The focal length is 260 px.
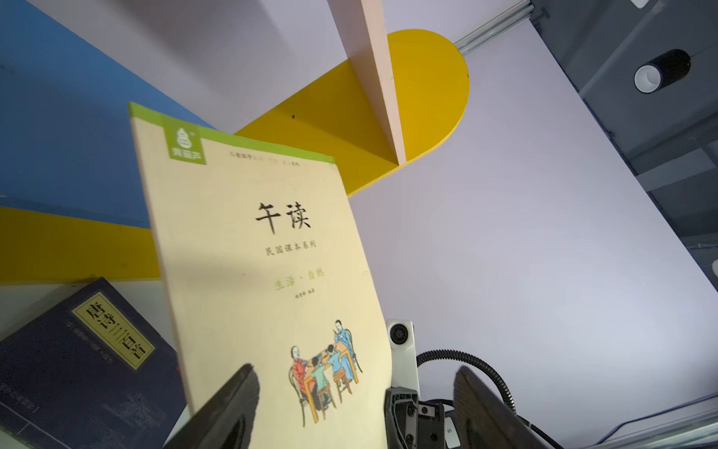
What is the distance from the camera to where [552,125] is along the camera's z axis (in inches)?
27.84

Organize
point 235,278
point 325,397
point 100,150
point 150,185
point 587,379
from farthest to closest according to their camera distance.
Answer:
point 587,379 > point 100,150 > point 325,397 > point 235,278 > point 150,185

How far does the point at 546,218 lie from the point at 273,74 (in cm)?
77.2

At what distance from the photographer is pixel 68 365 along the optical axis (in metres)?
0.255

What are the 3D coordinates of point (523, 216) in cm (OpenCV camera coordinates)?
(44.4, -1.9, 70.5)

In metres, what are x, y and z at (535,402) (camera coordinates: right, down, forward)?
(0.458, 0.432, 0.665)

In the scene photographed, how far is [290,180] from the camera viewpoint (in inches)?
8.20

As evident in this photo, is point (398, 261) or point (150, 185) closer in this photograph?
point (150, 185)

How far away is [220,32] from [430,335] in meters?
0.823

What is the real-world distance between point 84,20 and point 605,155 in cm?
109.3

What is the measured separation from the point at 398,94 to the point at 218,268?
1.150 ft

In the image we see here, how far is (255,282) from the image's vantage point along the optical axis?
0.151 m

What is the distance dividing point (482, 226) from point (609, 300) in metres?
0.338

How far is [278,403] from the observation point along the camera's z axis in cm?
13.8

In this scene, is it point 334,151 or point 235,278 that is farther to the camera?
point 334,151

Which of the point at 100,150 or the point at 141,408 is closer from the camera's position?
the point at 100,150

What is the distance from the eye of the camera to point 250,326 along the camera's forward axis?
0.458 feet

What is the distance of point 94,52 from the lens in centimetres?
27.6

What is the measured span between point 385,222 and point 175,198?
0.678 metres

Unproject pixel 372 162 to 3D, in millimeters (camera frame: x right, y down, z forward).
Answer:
(19, -86, 388)

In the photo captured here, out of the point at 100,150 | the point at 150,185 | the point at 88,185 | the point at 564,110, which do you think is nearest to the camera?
the point at 150,185

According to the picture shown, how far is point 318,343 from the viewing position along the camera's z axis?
0.176m

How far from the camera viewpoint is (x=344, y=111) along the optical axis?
0.415 meters
